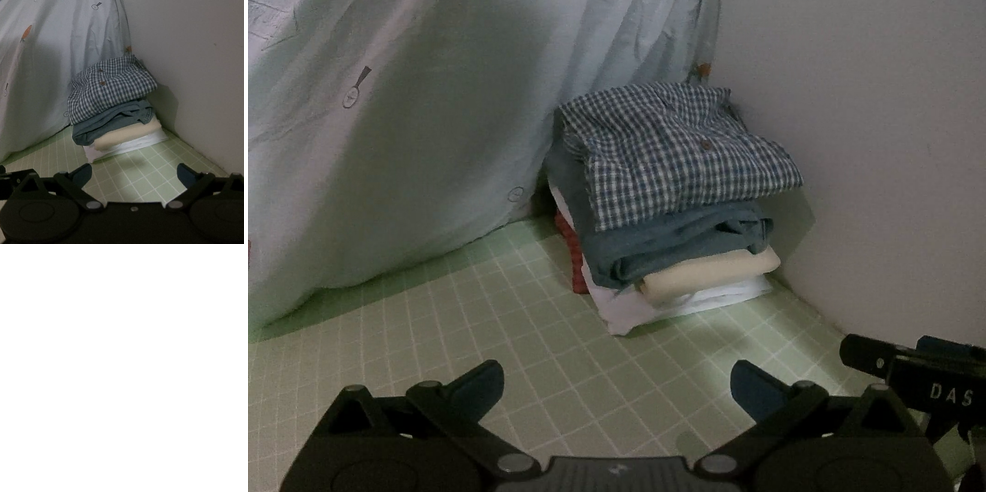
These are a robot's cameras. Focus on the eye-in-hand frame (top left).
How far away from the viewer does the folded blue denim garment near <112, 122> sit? The depth is 37.3 centimetres.
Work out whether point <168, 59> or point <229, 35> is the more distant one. It's point <168, 59>.
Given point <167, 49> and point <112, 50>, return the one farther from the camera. Point <112, 50> is deeper.
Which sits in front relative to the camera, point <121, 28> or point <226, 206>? Closer: point <226, 206>
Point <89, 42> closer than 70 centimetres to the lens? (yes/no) yes
